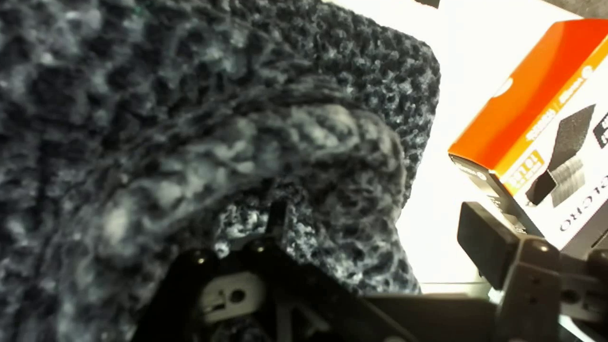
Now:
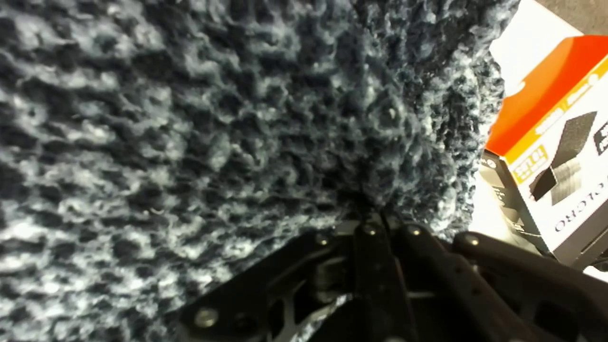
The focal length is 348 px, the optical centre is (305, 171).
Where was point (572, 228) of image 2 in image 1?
[579, 225]
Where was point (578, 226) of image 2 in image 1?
[585, 222]
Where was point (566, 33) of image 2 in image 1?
[555, 17]
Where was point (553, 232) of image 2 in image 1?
[558, 233]
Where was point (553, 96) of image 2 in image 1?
[544, 96]
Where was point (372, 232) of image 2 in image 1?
on the gripper
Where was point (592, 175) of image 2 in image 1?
[595, 169]
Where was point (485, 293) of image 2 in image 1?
on the gripper
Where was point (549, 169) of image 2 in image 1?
[546, 173]
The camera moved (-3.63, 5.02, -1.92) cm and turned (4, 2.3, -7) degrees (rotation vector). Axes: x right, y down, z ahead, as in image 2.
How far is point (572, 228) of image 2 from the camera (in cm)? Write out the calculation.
Same point in image 1: (579, 225)
Lens distortion: small
With the camera's turn undone = (579, 225) rotated by (-4, -2.3, 7) degrees = (551, 280)
Parallax in y = 280 - 228 = 52 px
Pixels from centre = 280 - 171 = 109 px
Depth = (focal length * move down - pixels from centre * move ahead) / parallax = (348 * 5.02 - 109 * (-1.92)) / 52 = (1746.96 - (-209.28)) / 52 = 1956.24 / 52 = 37.6 cm
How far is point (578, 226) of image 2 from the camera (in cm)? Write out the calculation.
Same point in image 1: (585, 222)
Lens distortion: small
With the camera's turn undone = (585, 222) rotated by (-4, -2.3, 7) degrees = (557, 278)
Parallax in y = 278 - 226 = 52 px
Pixels from centre = 278 - 171 = 107 px
Depth = (focal length * move down - pixels from centre * move ahead) / parallax = (348 * 5.02 - 107 * (-1.92)) / 52 = (1746.96 - (-205.44)) / 52 = 1952.4 / 52 = 37.5 cm
